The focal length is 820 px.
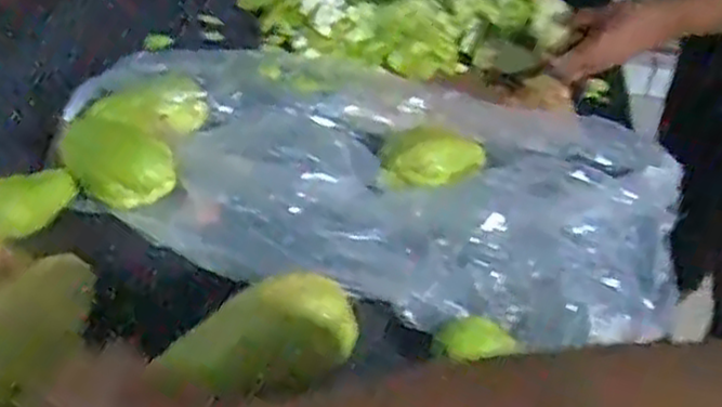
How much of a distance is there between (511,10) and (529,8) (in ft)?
0.12

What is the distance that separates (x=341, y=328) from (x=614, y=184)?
30.7 cm

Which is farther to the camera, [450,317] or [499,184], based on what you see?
[499,184]

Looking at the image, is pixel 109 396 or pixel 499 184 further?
pixel 499 184

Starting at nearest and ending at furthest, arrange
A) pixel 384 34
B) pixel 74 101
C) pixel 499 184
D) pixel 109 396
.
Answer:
pixel 109 396 → pixel 499 184 → pixel 74 101 → pixel 384 34

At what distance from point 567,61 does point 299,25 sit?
332 mm

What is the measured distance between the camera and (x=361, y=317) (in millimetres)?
609

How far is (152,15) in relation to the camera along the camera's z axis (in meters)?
1.05

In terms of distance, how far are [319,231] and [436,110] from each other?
262 millimetres

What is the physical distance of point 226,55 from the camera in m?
0.91

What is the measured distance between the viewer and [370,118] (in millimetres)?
887

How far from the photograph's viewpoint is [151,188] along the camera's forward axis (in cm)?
76.2

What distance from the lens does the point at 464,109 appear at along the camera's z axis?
88.5 cm

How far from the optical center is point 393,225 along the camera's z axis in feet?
2.33

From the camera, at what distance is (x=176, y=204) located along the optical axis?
29.94 inches

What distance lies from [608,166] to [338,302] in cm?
38.4

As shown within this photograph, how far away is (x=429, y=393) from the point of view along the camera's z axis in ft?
1.82

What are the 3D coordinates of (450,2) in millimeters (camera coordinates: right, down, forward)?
(122, -272, 1102)

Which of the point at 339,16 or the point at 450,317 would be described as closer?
the point at 450,317

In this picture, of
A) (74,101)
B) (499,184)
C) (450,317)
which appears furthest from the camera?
(74,101)

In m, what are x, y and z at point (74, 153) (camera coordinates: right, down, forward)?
(-0.261, -0.046, 0.741)

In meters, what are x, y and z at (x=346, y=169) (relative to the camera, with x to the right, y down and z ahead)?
(-0.013, -0.032, 0.757)

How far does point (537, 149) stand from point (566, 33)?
141 mm
